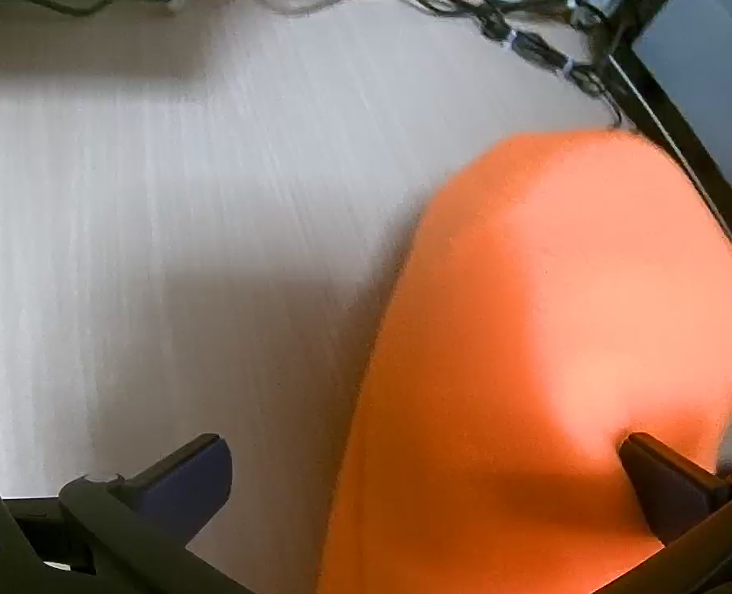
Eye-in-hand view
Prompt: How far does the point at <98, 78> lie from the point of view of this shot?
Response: Approximately 26.9 centimetres

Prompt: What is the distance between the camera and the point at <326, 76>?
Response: Approximately 32.9 centimetres

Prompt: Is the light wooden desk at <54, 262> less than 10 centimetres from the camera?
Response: Nope

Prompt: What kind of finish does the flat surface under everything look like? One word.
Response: Wood

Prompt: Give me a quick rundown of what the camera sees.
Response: A large, smooth orange object, possibly fabric-covered, fills much of the right side, over a pale surface with a fine grain. Bundled dark cables and a dark-framed object are at the top right. Two dark gripper fingers reach in from the bottom corners, with the right one up against the orange object.

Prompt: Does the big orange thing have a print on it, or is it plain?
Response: Plain, no print

